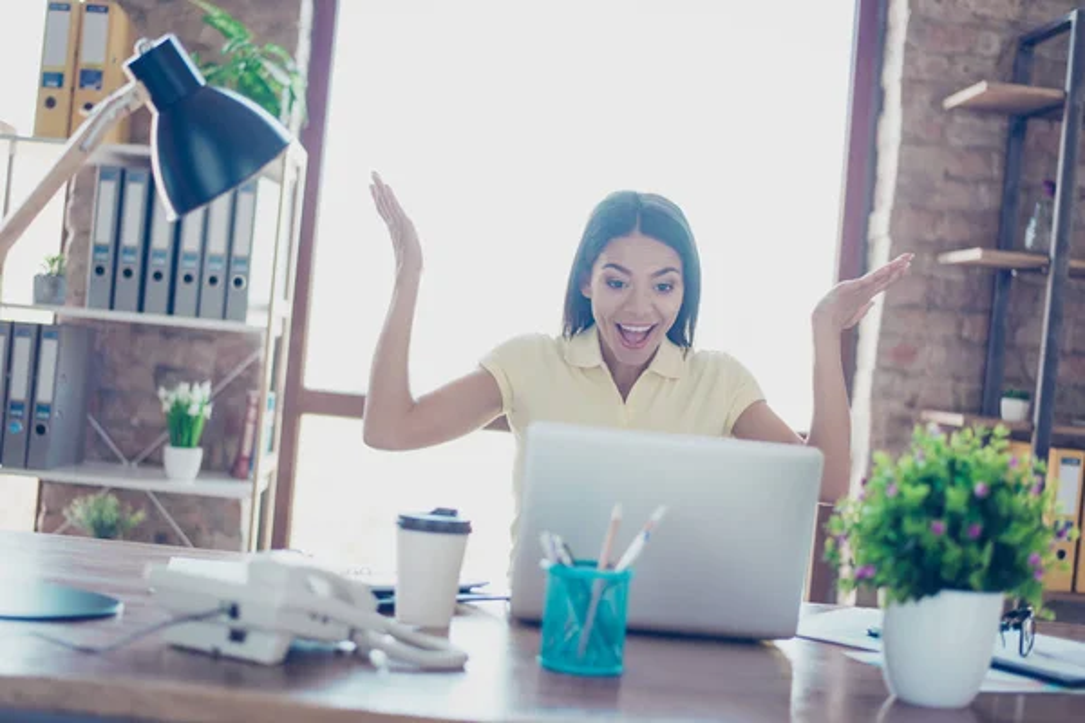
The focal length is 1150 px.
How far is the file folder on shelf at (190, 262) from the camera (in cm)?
278.3
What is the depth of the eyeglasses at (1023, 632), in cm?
137.2
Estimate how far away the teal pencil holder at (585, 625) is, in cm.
111.0
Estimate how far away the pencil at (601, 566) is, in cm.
110.5
